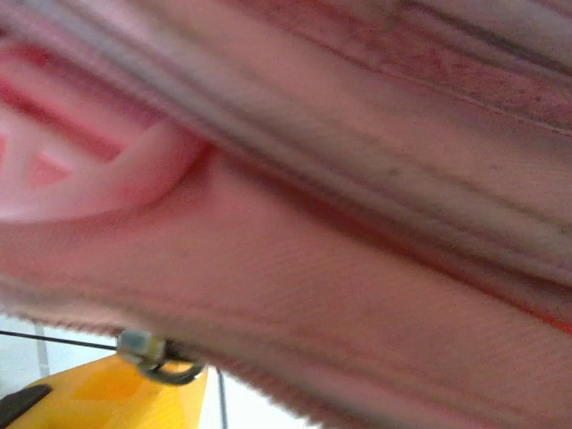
Taking depth into account, the spot at (269,414) and the spot at (125,378) are 9 inches apart.
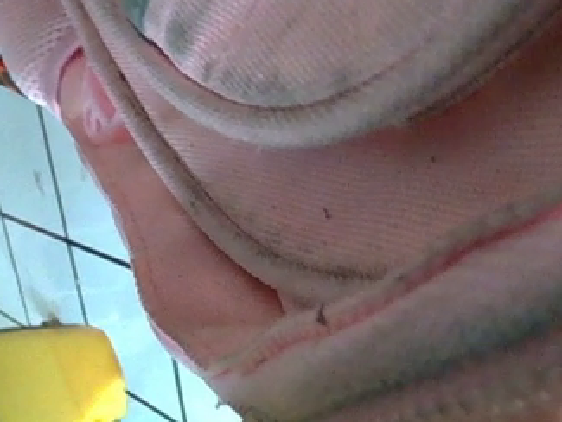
Taking depth into account, the spot at (40,419) and the spot at (263,412) are 6 inches apart.
